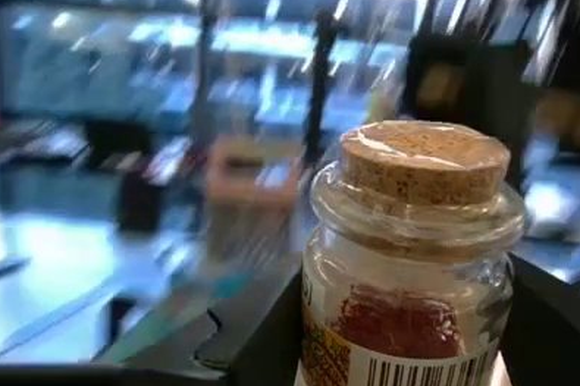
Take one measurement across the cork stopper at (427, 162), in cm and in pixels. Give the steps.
Physical size ≈ 2.9 cm
Opposite edges: (339, 162), (508, 162)
Size in the image = 508 - 339 = 169 px
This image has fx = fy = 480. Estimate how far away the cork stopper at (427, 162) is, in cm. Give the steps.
Distance = focal length * physical size / size in the image = 480 * 2.9 / 169 = 8.2 cm
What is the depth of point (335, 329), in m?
0.084
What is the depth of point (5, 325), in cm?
218.4
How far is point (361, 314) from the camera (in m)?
0.081
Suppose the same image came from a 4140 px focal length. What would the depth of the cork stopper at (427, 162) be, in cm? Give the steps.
Distance = focal length * physical size / size in the image = 4140 * 2.9 / 169 = 71.0 cm
